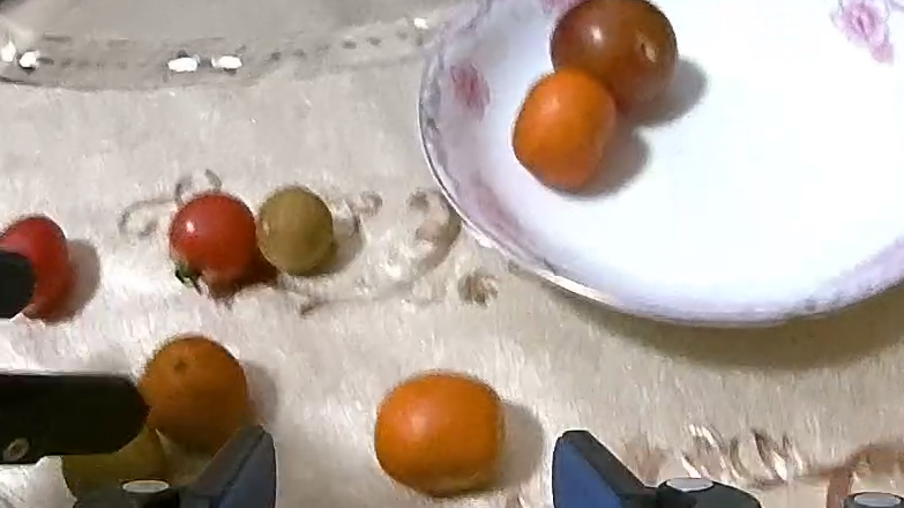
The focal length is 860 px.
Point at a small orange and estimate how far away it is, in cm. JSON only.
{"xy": [566, 132], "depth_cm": 25.0}
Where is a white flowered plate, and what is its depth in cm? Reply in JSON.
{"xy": [704, 305], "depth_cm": 21.3}
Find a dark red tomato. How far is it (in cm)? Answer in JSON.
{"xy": [618, 51], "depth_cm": 26.4}
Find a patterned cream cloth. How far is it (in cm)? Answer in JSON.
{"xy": [820, 467], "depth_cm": 20.0}
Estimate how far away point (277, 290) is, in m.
0.269
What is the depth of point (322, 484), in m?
0.223
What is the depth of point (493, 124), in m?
0.282
